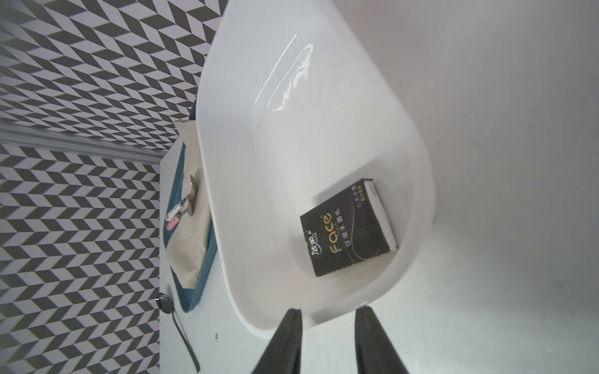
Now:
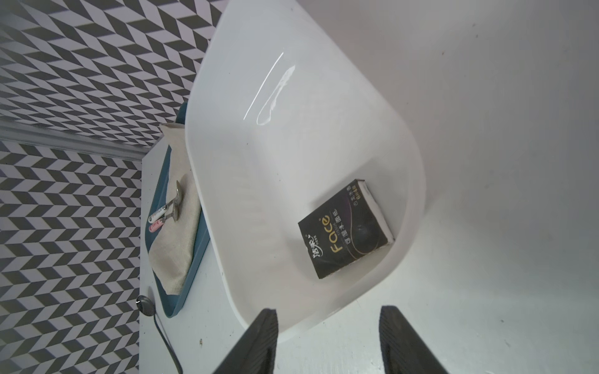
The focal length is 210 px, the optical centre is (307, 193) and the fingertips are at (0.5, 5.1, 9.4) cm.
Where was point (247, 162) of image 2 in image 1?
[258, 146]
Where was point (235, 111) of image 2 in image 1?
[246, 93]
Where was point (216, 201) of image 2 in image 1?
[223, 187]
